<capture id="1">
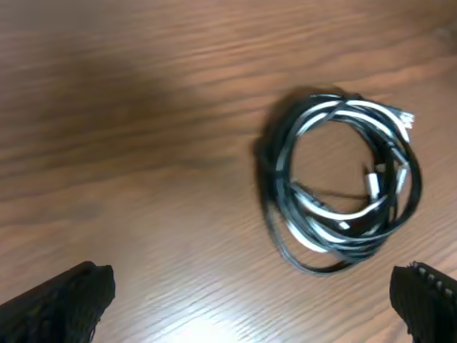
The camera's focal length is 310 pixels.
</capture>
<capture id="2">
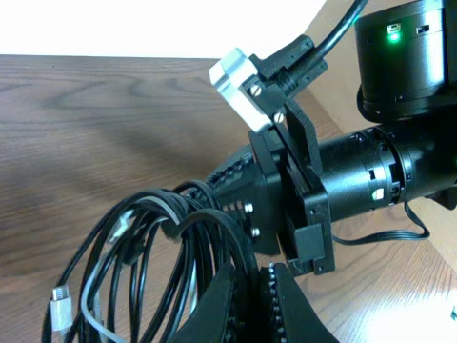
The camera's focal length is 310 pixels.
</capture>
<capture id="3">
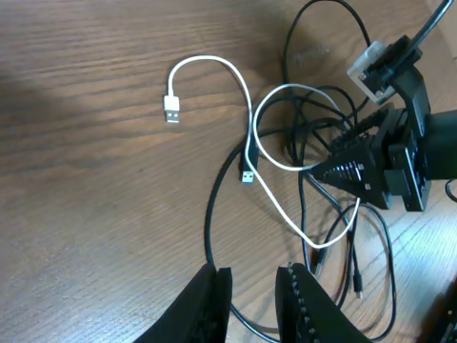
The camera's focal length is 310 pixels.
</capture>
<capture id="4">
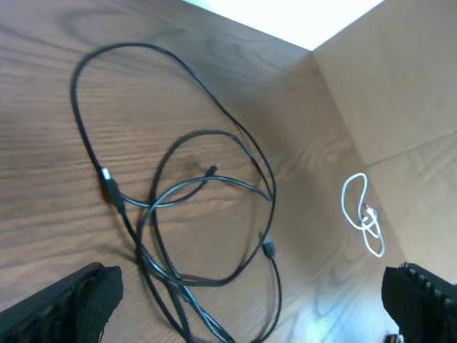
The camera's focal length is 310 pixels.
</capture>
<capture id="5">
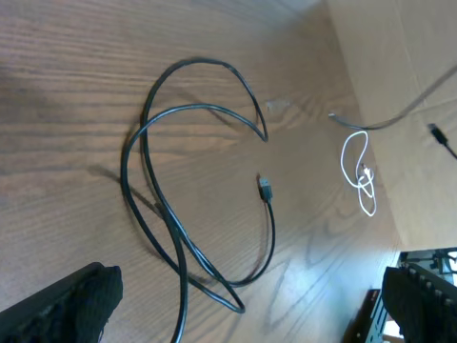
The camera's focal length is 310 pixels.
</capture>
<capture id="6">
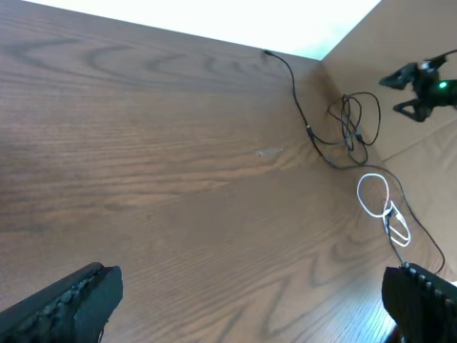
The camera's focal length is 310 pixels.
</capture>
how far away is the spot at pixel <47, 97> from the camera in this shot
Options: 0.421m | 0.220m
0.421m
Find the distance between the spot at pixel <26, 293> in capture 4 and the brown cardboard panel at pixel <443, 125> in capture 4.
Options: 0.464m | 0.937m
0.937m
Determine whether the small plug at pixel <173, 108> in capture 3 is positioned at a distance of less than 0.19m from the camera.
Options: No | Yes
No
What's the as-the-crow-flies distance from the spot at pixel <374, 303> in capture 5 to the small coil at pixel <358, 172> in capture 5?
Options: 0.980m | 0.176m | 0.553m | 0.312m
0.312m
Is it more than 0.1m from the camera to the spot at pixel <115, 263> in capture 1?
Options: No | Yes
Yes
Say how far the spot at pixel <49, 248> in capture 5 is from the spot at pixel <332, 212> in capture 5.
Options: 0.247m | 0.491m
0.491m
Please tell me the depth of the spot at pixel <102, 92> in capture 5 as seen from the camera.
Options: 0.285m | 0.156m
0.285m
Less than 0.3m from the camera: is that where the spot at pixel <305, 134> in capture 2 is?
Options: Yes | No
Yes
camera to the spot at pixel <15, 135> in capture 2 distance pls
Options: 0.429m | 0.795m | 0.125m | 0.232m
0.429m
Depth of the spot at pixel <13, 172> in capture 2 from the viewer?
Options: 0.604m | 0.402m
0.402m
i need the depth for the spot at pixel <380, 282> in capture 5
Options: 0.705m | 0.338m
0.705m
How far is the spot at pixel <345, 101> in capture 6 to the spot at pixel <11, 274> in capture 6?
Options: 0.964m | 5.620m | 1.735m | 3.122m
0.964m
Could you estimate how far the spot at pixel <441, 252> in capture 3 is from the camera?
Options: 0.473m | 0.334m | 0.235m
0.473m
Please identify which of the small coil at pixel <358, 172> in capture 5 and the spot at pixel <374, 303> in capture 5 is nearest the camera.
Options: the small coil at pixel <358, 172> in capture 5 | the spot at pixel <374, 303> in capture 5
the spot at pixel <374, 303> in capture 5
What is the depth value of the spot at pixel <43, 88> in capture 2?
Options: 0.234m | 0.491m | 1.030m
0.491m
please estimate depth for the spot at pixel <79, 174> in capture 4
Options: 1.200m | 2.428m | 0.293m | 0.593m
0.293m
